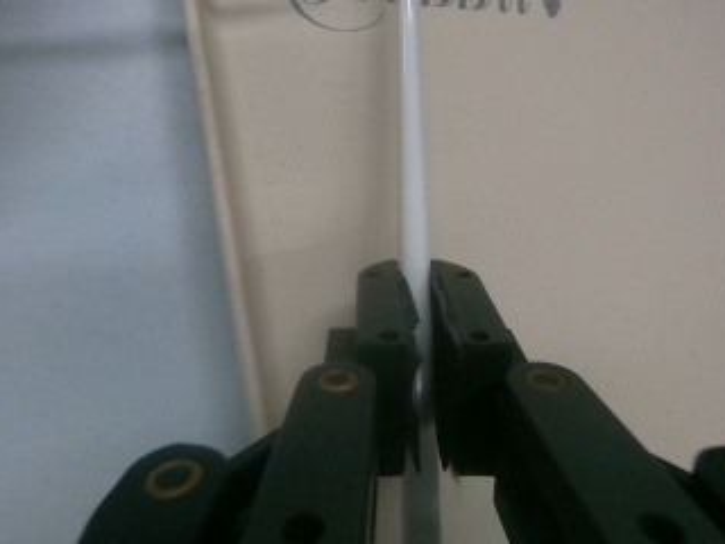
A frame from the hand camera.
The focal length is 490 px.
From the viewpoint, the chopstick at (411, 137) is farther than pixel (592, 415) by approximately 68 millimetres.
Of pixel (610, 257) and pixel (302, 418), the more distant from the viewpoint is pixel (610, 257).
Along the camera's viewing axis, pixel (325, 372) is 73 millimetres out.
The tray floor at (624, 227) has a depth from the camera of 152 millimetres.
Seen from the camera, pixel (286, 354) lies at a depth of 110 millimetres.
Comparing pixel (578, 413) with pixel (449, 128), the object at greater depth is pixel (449, 128).
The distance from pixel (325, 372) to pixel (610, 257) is 111 millimetres.
